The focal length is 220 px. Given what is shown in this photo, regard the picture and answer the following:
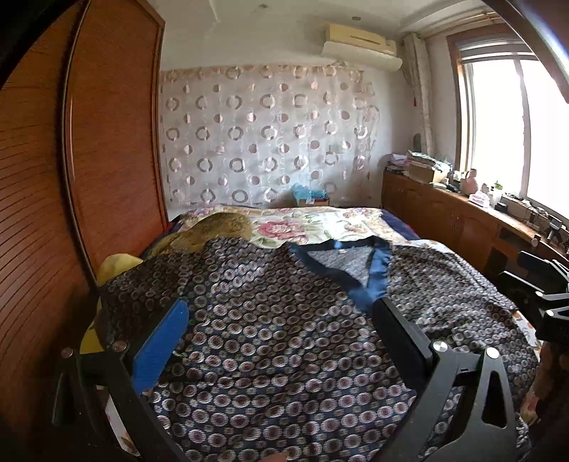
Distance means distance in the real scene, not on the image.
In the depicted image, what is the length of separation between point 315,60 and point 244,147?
113.1 centimetres

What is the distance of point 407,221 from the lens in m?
1.788

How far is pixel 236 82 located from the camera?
1.623m

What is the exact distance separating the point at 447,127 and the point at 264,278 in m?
2.243

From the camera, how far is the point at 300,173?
80.35 inches

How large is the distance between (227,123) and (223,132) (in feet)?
0.308

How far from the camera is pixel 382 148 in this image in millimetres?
1977

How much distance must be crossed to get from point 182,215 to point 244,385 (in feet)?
4.443

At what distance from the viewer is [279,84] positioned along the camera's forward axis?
166.4cm

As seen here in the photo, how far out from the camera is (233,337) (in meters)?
0.238

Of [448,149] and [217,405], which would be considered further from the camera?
[448,149]

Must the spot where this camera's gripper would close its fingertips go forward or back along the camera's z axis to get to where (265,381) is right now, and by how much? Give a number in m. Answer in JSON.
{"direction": "forward", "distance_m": 0.061}

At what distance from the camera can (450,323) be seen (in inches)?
9.09

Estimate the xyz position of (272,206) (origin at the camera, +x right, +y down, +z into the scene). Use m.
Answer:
(-0.065, -0.326, 2.139)

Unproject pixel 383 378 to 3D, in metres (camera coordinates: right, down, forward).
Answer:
(0.110, 0.147, 0.181)

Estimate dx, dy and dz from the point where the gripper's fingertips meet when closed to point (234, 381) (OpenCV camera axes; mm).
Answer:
(-46, 110, 60)

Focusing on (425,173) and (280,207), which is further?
(280,207)

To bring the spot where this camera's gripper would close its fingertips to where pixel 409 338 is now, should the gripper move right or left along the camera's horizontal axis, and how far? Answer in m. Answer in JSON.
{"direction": "right", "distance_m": 0.052}

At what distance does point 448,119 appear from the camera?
4.546 feet

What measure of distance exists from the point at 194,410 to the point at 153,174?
1187mm

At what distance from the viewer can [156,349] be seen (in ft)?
0.245

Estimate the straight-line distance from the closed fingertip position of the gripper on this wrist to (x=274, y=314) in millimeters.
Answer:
164

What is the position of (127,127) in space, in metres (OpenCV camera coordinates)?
(-0.678, -0.506, 0.718)

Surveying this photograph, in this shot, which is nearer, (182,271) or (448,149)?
(182,271)

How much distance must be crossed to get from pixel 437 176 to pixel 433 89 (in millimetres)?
1011

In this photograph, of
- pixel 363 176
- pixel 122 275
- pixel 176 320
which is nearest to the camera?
pixel 176 320

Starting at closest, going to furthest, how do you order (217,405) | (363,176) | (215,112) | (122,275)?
(217,405) → (122,275) → (215,112) → (363,176)
